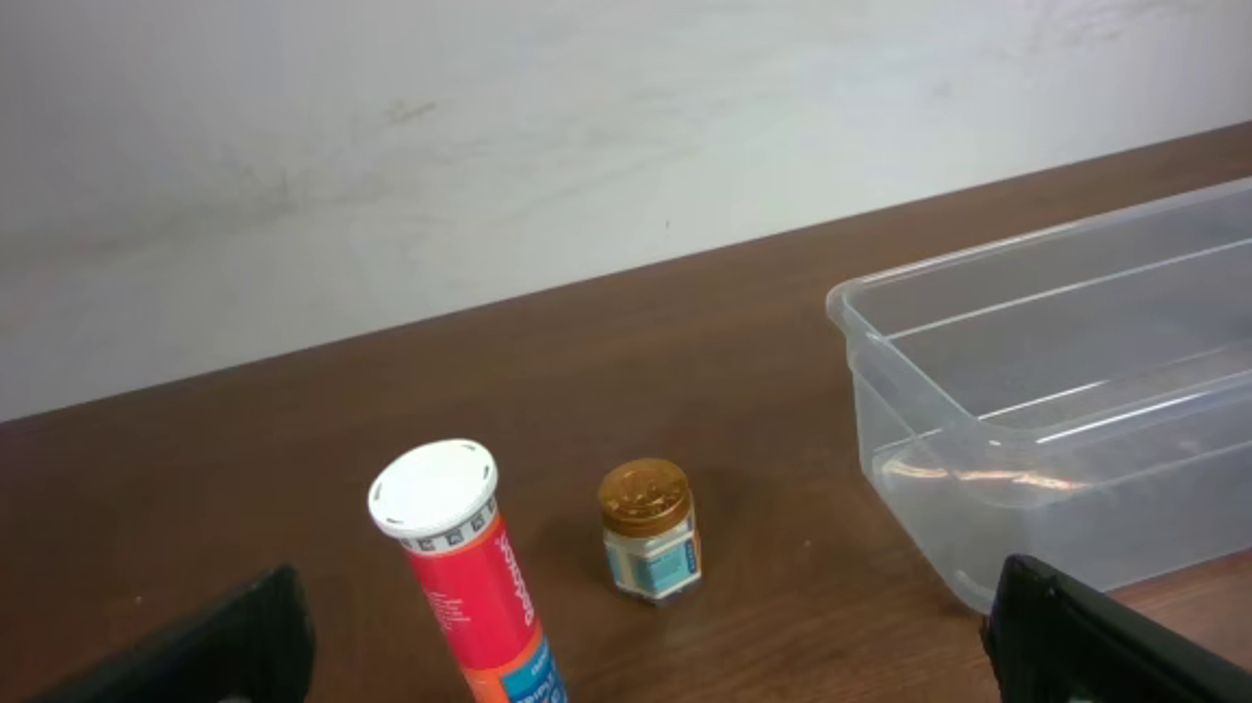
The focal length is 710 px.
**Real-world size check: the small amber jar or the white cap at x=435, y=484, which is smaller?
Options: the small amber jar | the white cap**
the white cap

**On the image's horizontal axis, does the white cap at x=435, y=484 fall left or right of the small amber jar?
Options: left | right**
left

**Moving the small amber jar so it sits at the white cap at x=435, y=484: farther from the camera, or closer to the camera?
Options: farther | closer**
closer

